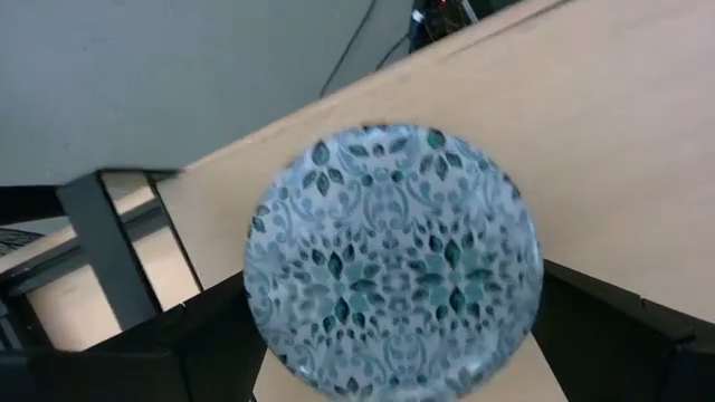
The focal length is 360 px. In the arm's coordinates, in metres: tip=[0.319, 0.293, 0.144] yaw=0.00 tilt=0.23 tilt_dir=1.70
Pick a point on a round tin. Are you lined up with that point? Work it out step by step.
Round tin: at (398, 262)
Where the gripper would land: (394, 267)
Offset right in the image ~ -0.001 m
Offset up in the image ~ 0.011 m
Image right, in the arm's axes = (cos(yaw), sin(yaw)) = (cos(0.00), sin(0.00)) = (1.000, 0.000)
Image up, in the arm's axes = (-sin(yaw), cos(yaw)) = (0.000, 1.000)
Move = offset right * image right + offset up * image up = -0.001 * (1.000, 0.000) + 0.011 * (0.000, 1.000) = (-0.001, 0.011) m
Goal = tip + move = (0.319, 0.293) + (-0.001, 0.011) = (0.318, 0.304) m
Length of the move = sqrt((-0.001)**2 + 0.011**2) = 0.011 m
Lined up (within 0.02 m)? 0.011 < 0.02, so yes
